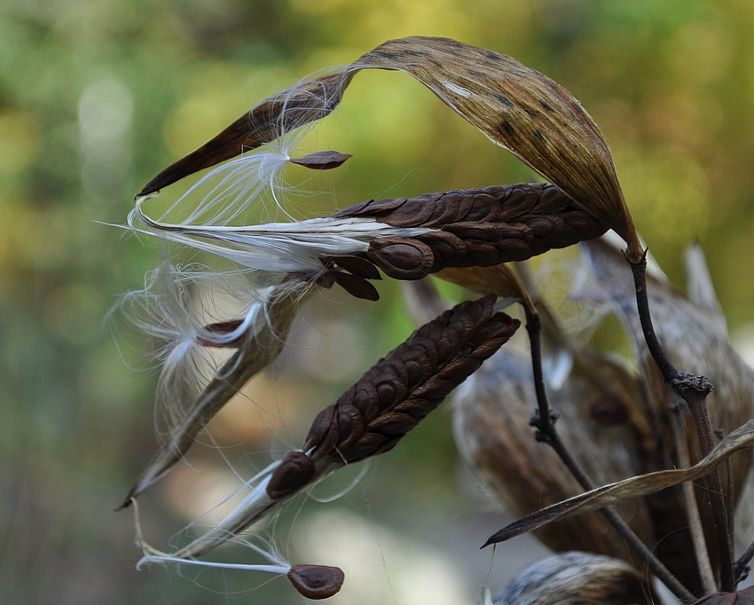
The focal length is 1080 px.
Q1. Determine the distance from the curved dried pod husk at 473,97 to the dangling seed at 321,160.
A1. approx. 2.4 cm

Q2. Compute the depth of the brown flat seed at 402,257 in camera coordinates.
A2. approx. 14.9 cm

